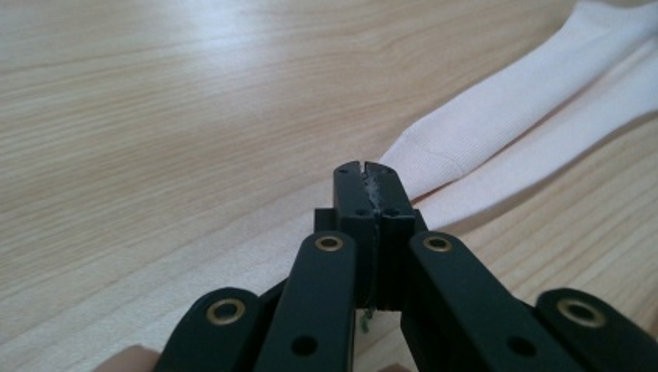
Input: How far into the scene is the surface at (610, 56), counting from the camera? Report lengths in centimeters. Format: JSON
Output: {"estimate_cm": 18.4}
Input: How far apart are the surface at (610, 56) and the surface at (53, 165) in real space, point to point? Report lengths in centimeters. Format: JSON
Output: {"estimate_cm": 26.5}
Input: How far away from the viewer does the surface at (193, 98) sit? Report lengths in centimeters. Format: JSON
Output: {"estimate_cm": 13.0}
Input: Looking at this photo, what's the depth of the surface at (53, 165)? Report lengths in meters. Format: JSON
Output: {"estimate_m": 0.108}
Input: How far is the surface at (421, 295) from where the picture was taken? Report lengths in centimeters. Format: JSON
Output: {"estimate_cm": 6.8}
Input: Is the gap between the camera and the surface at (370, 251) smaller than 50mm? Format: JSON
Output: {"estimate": false}
